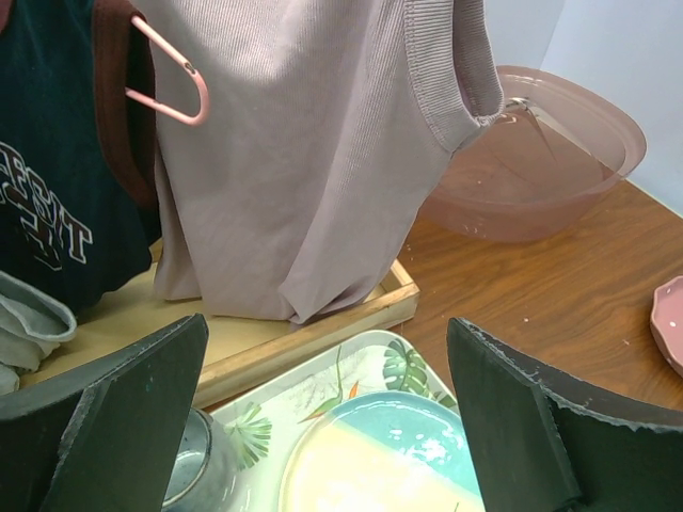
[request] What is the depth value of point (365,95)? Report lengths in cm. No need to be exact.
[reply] ~25 centimeters
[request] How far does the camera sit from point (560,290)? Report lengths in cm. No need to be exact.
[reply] ~55 centimeters
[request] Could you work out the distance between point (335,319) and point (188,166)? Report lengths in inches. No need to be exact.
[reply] ~9 inches
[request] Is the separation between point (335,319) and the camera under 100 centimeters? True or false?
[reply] true
